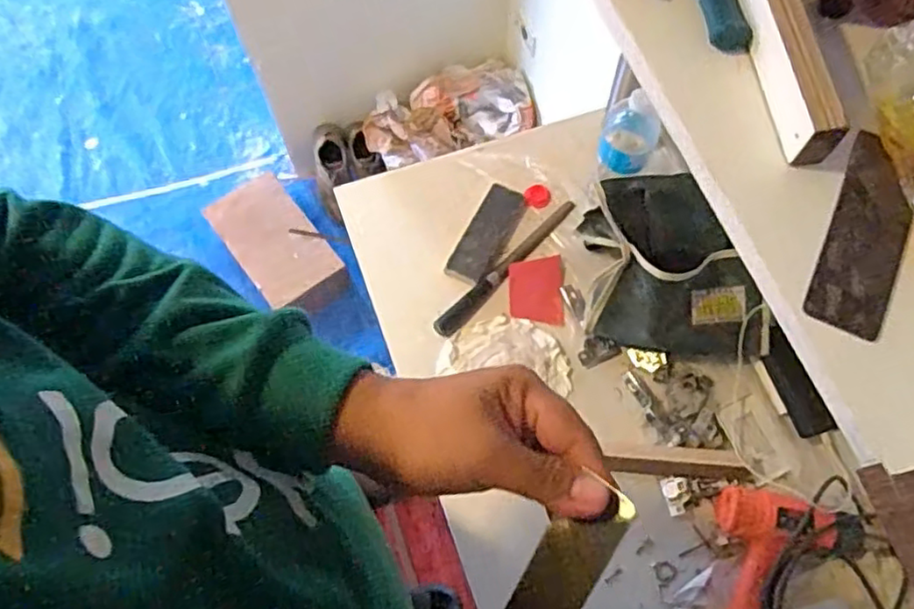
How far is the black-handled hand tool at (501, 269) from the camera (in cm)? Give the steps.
Edges: (437, 333), (575, 204)
Real size parallel to the image plane ≈ 29.6 cm
Size in pixels = √((575 - 437)² + (333 - 204)²) = 189 px
Focal length ≈ 660 px
Distance = focal length · real size / size in pixels = 660 · 29.6 / 189 = 103.4 cm
